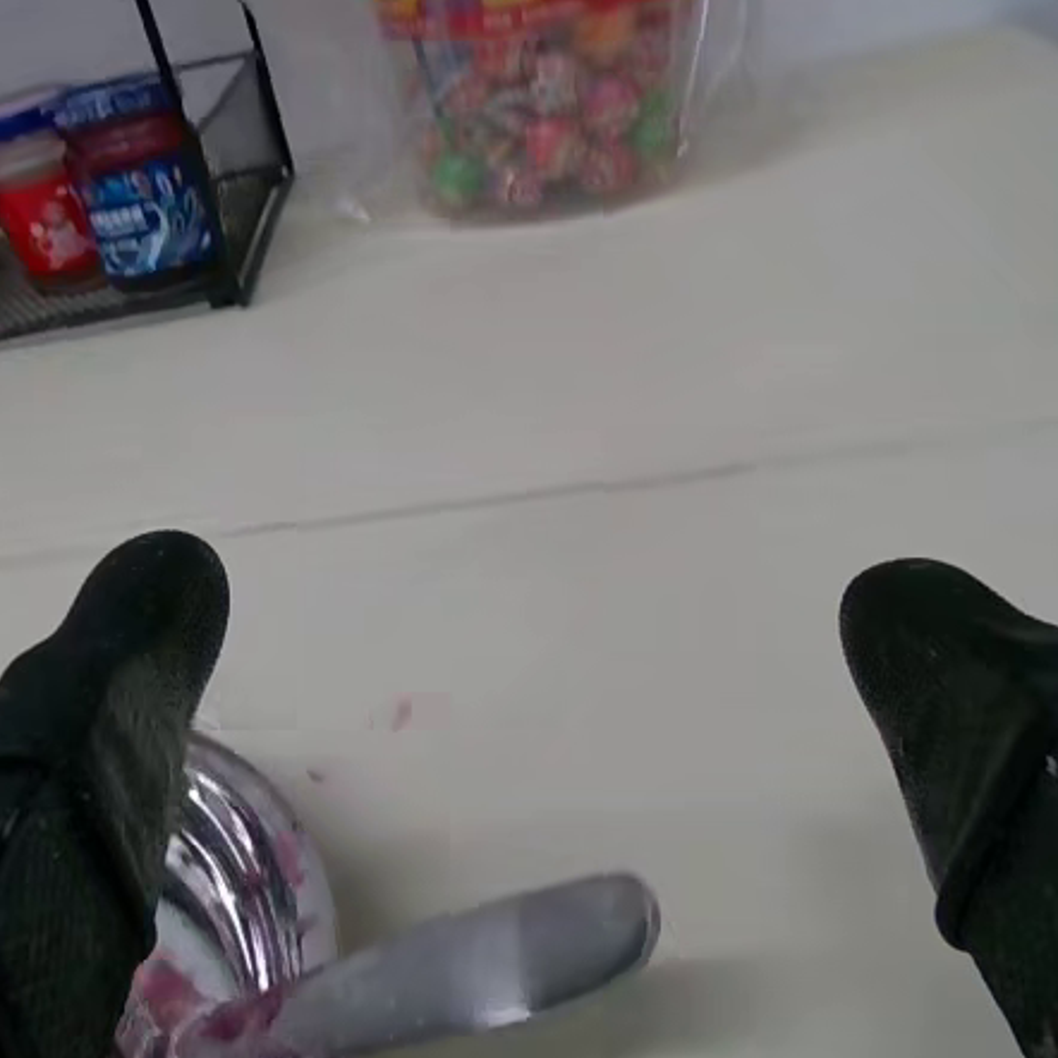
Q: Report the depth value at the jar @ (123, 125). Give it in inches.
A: approx. 15.0 in
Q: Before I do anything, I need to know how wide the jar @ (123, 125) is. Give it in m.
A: approx. 0.049 m
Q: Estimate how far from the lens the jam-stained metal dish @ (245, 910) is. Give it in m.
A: approx. 0.146 m
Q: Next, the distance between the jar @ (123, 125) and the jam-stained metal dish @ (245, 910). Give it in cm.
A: approx. 34.2 cm
